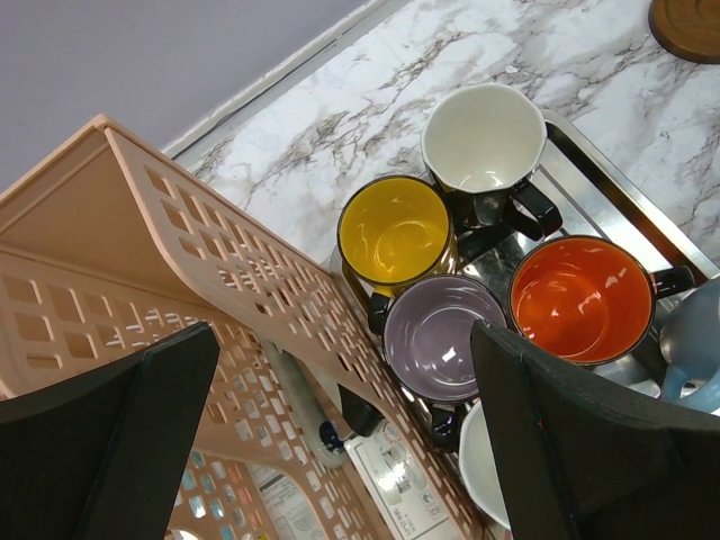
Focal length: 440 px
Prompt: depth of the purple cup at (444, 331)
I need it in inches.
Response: roughly 14.9 inches

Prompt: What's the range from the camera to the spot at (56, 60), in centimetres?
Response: roughly 39.1 centimetres

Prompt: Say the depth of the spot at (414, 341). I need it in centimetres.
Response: roughly 38.0 centimetres

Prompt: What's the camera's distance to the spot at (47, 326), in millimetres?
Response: roughly 194 millimetres

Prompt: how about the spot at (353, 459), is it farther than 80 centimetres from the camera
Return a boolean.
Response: false

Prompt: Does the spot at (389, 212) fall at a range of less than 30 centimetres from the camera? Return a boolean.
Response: false

